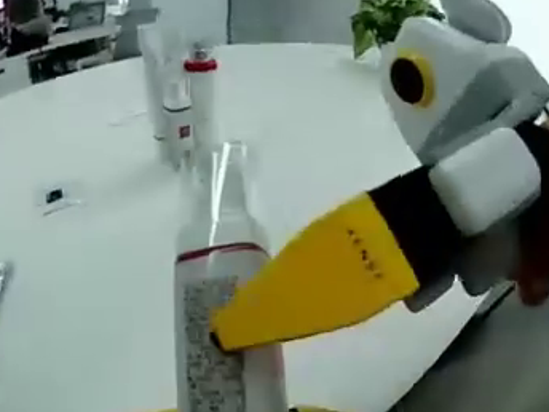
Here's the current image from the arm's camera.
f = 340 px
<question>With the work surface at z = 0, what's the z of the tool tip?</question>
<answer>I'd estimate 3.8 inches.</answer>
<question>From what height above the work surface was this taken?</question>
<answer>It's 8.7 inches up.</answer>
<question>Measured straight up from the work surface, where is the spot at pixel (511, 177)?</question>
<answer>Its height is 7.5 inches.</answer>
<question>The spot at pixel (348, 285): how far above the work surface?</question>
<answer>It's 6.5 inches up.</answer>
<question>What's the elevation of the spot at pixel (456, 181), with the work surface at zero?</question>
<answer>It's 7.3 inches up.</answer>
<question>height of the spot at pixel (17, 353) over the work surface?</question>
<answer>It's 0.0 inches up.</answer>
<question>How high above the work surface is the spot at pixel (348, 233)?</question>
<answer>Its height is 6.8 inches.</answer>
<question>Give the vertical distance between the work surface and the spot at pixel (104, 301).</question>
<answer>Its height is 0.0 inches.</answer>
